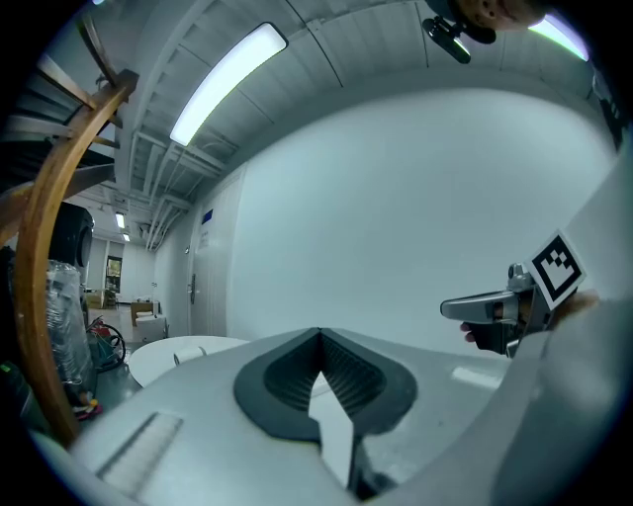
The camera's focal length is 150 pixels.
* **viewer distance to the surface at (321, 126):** 77 centimeters
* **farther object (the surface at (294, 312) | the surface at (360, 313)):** the surface at (294, 312)
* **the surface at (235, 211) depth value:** 105 centimeters
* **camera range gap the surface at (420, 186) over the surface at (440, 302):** 8 centimeters
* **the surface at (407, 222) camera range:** 49 centimeters
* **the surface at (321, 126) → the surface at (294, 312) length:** 108 centimeters
